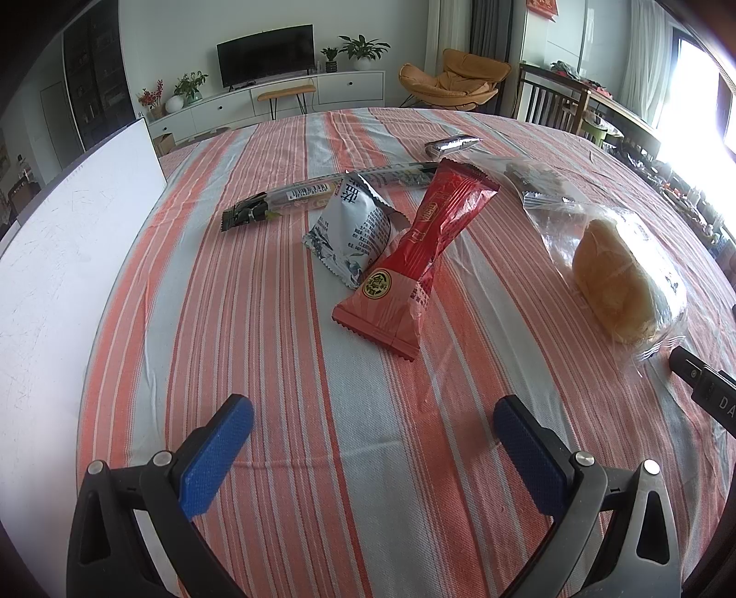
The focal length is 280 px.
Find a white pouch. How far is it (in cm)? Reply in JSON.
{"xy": [350, 230], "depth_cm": 14.1}
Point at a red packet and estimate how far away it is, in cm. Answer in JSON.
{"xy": [414, 262], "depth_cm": 13.0}
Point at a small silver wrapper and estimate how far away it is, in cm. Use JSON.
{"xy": [451, 145], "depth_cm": 26.3}
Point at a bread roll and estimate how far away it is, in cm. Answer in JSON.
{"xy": [612, 285], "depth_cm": 12.5}
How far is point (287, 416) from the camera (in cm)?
11.2
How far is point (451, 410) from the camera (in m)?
0.11
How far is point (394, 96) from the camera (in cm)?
215.8
